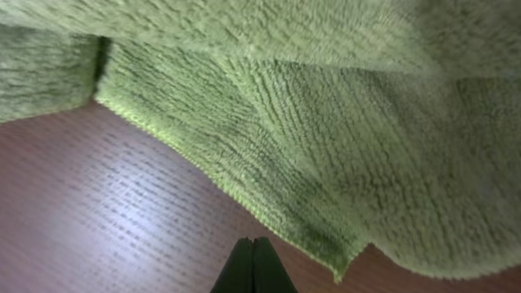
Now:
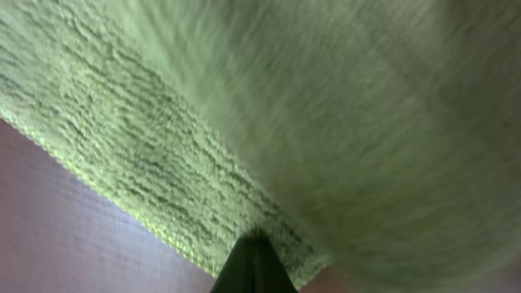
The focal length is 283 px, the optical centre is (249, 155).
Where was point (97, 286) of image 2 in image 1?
out of view
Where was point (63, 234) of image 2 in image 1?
[164, 254]
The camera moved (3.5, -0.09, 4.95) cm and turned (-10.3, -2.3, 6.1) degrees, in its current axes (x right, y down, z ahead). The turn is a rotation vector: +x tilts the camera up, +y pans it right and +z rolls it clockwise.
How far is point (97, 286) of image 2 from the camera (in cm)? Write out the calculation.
Same point in image 1: out of view, so can't triangulate
Estimated depth ≈ 10.9 cm
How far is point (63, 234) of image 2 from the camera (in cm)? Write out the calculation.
Same point in image 1: (164, 254)
Lens distortion: small
Without the rotation = (164, 254) rotated by (10.3, 2.3, -6.1) degrees = (188, 206)
Parallax in x = 188 − 63 = 125 px
Pixels from centre = 188 − 249 = -61 px
Depth = (focal length × move right − pixels from centre × move ahead) / parallax = (283 × 3.5 − (-61) × 4.95) / 125 = (990.5 − (-301.95)) / 125 = 1292.45 / 125 = 10.3 cm
